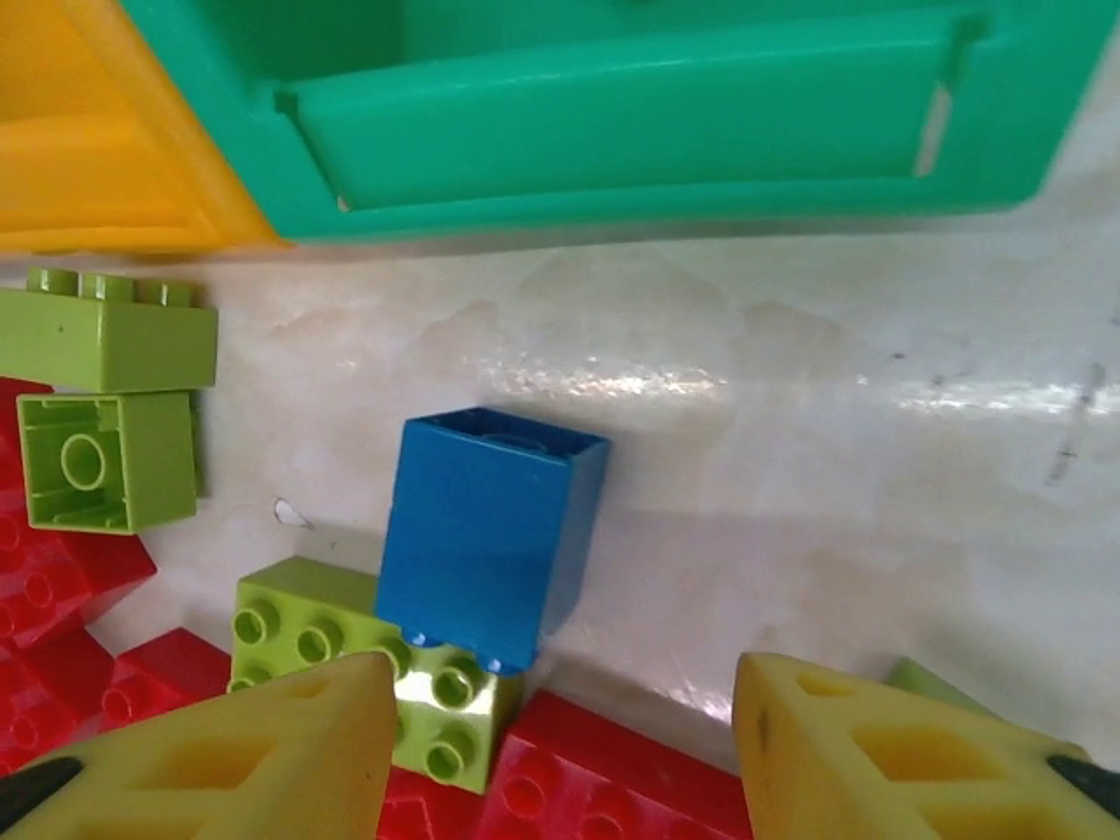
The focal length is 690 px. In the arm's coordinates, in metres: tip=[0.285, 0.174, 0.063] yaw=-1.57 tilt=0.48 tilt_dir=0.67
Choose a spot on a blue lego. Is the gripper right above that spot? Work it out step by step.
Blue lego: pixel (496, 494)
Spot straight below the gripper: (643, 575)
Error right in the image ~ -0.019 m
Error up in the image ~ 0.022 m
Image right, in the arm's axes = (cos(yaw), sin(yaw)) = (cos(-1.57), sin(-1.57)) = (0.001, -1.000)
Image up, in the arm's axes = (-sin(yaw), cos(yaw)) = (1.000, 0.001)
Move = error right * image right + error up * image up = -0.019 * (0.001, -1.000) + 0.022 * (1.000, 0.001) = (0.022, 0.019) m
New position = tip + move = (0.285, 0.174) + (0.022, 0.019) = (0.307, 0.193) m
Distance to move = sqrt(0.022**2 + 0.019**2) = 0.029 m
Lined up (within 0.02 m)? 0.029 >= 0.02, so no
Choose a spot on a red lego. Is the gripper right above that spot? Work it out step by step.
Red lego: pixel (581, 777)
Spot straight below the gripper: (643, 575)
Error right in the image ~ -0.008 m
Error up in the image ~ -0.036 m
Image right, in the arm's axes = (cos(yaw), sin(yaw)) = (cos(-1.57), sin(-1.57)) = (0.001, -1.000)
Image up, in the arm's axes = (-sin(yaw), cos(yaw)) = (1.000, 0.001)
Move = error right * image right + error up * image up = -0.008 * (0.001, -1.000) + (-0.036) * (1.000, 0.001) = (-0.036, 0.008) m
New position = tip + move = (0.285, 0.174) + (-0.036, 0.008) = (0.249, 0.182) m
Distance to move = sqrt((-0.036)**2 + 0.008**2) = 0.037 m
Lined up (within 0.02 m)? 0.037 >= 0.02, so no
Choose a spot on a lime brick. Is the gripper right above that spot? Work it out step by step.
Lime brick: pixel (301, 616)
Spot straight below the gripper: (643, 575)
Error right in the image ~ -0.070 m
Error up in the image ~ -0.010 m
Image right, in the arm's axes = (cos(yaw), sin(yaw)) = (cos(-1.57), sin(-1.57)) = (0.001, -1.000)
Image up, in the arm's axes = (-sin(yaw), cos(yaw)) = (1.000, 0.001)
Move = error right * image right + error up * image up = -0.070 * (0.001, -1.000) + (-0.010) * (1.000, 0.001) = (-0.010, 0.070) m
New position = tip + move = (0.285, 0.174) + (-0.010, 0.070) = (0.275, 0.244) m
Distance to move = sqrt((-0.010)**2 + 0.070**2) = 0.071 m
Lined up (within 0.02 m)? 0.071 >= 0.02, so no
